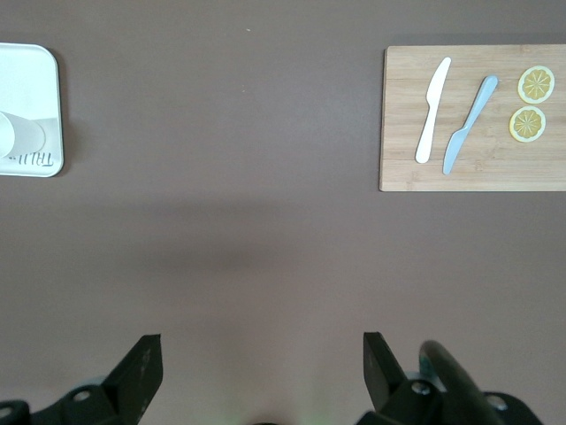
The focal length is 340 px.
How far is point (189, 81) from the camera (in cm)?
58.2
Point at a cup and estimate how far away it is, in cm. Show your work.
Position in the image: (22, 136)
Endpoints: (22, 118), (22, 154)
Span in the image = 154 - 118 = 36 px
True span ≈ 6.0 cm
Depth = focal length · true span / span in the image = 340 · 6.0 / 36 = 56.7 cm
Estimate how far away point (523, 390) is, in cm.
67.0
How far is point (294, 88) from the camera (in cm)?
58.1
